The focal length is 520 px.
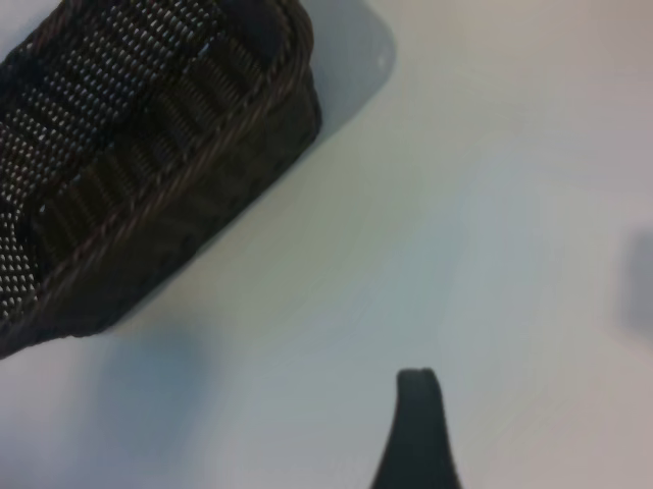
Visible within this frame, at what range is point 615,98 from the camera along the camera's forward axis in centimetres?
34.5

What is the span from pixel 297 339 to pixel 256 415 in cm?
5.6

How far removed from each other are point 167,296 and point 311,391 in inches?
6.07

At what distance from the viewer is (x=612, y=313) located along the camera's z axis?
29.5 cm

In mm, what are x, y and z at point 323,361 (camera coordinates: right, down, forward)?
(-4, 86, 351)

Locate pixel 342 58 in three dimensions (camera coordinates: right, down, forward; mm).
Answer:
(11, -151, 453)

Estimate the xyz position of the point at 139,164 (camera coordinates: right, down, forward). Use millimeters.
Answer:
(-169, -61, 467)

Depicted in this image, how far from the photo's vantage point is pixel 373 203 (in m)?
0.386

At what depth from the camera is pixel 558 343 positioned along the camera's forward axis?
0.299 metres

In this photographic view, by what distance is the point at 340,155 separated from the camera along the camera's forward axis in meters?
0.415

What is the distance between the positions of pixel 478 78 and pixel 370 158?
98 mm

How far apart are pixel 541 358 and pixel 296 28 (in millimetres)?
242

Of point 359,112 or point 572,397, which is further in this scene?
point 359,112

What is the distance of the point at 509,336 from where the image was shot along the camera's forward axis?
1.020 ft

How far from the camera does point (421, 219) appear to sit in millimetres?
365

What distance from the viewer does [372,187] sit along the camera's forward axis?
0.391 meters

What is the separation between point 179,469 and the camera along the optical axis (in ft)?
1.176

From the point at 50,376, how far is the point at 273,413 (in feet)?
0.705

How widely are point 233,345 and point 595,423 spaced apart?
0.774 feet
